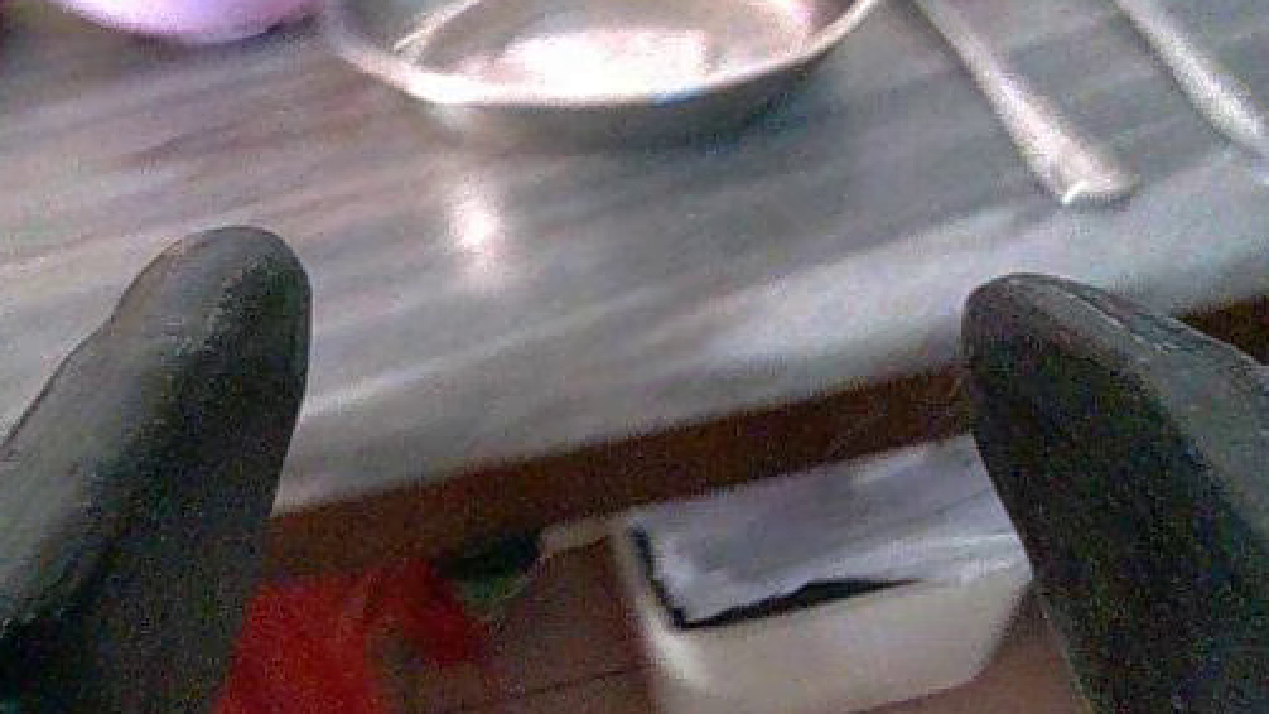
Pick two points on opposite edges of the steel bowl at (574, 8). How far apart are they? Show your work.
Actual span ≈ 14.7 cm
Opposite edges: (326, 8), (874, 8)
Span in pixels = 874 - 326 = 548 px
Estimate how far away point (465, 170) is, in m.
0.267
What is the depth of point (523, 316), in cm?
22.3
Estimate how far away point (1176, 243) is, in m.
0.227
